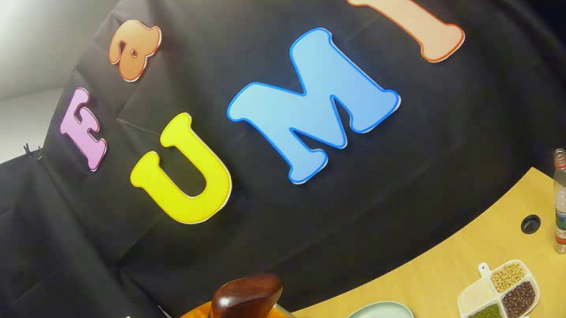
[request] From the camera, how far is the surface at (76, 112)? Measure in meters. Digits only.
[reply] 0.702
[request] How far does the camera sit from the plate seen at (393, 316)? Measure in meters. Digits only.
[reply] 0.403
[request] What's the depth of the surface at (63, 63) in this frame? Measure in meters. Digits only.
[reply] 1.489
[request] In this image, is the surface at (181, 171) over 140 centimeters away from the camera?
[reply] Nope.
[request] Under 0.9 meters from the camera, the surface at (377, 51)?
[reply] Yep.
